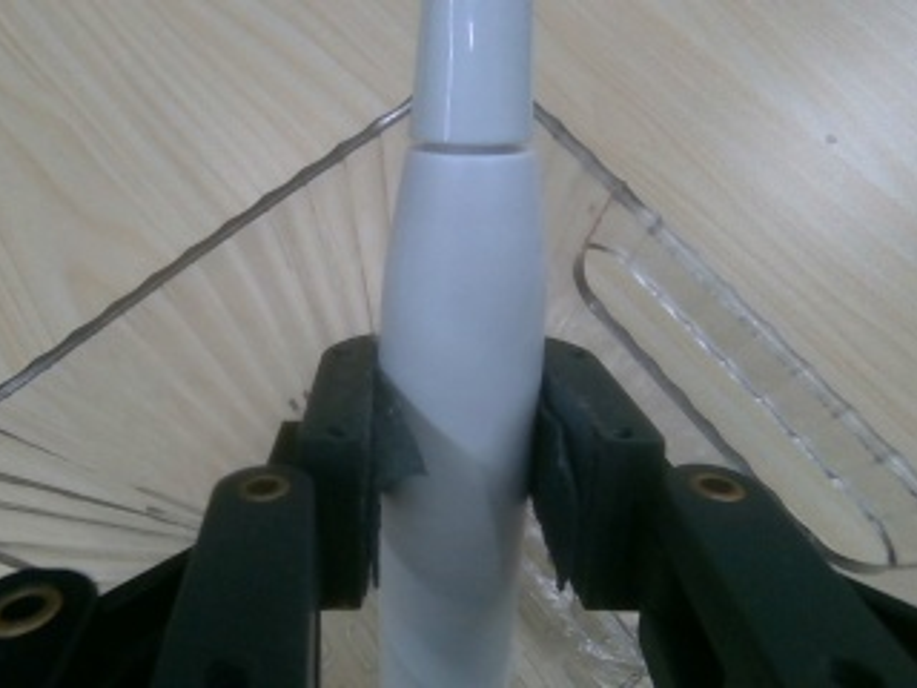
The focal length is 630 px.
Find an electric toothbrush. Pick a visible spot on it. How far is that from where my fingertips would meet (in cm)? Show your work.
Where the fingertips would meet: at (443, 380), depth ≈ 11.2 cm
Electric toothbrush: at (462, 302), depth ≈ 8.2 cm
Ahead = object depth − fingertip depth = 8.2 − 11.2 = -3.0 cm
Right of the fingertips ≈ 0.0 cm
Down from the fingertips ≈ -1.2 cm
Total distance = √(ahead² + right² + down²) = √((-3.0)² + 0.0² + (-1.2)²) = 3.2 cm
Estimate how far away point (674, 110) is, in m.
0.227
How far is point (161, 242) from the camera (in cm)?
20.9
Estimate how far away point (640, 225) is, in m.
0.210
